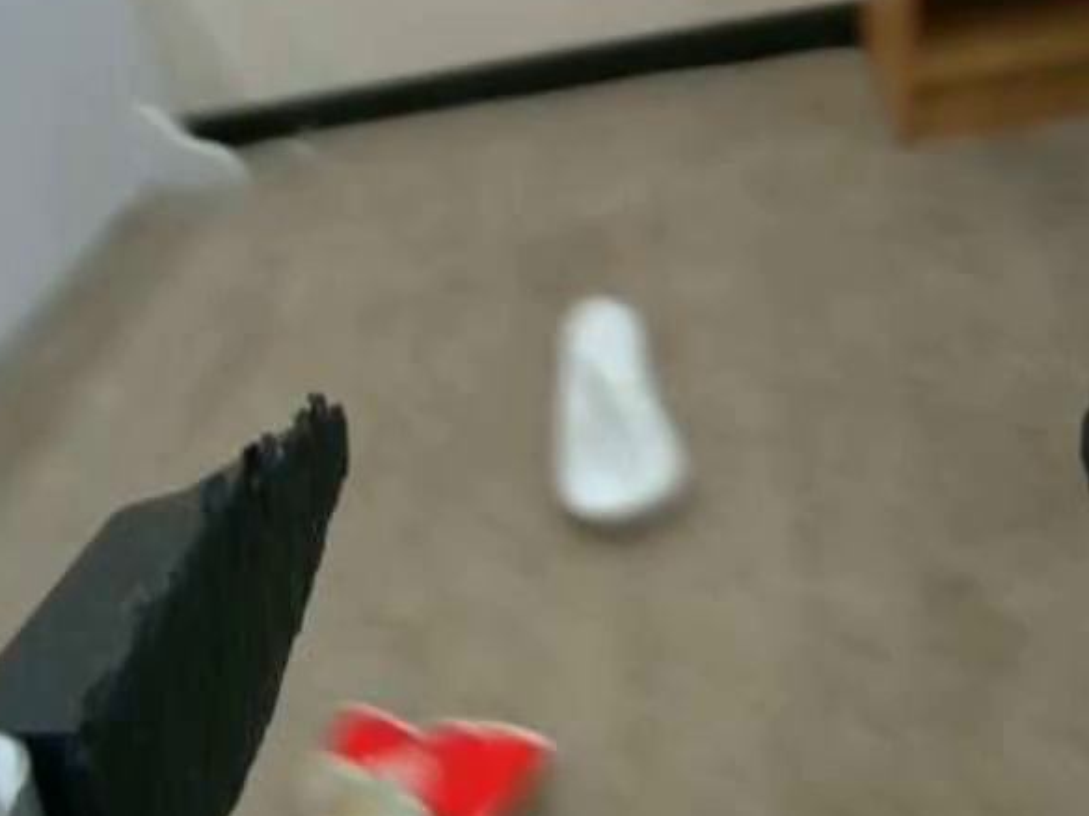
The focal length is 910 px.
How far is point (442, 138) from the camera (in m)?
1.395
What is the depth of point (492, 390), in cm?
92.5
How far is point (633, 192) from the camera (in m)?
1.176
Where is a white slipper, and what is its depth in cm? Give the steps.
Position in the image: (618, 449)
Edge pixels: (557, 411), (665, 411)
Span in pixels = 665 − 557 = 108 px
Physical span ≈ 9.9 cm
Depth = focal length × physical span / span in pixels = 910 × 9.9 / 108 = 83.4 cm
